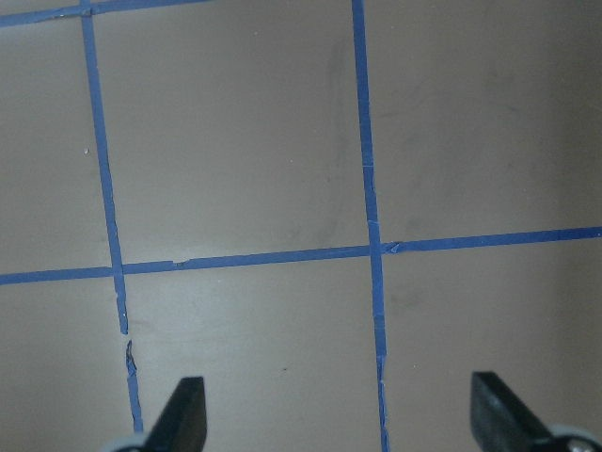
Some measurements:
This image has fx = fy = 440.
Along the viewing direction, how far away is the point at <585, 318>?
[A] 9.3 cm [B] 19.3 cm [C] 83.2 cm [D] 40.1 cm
[D]

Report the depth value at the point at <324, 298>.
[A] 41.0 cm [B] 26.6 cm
[A]

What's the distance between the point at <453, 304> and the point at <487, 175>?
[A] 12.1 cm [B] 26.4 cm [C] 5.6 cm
[A]

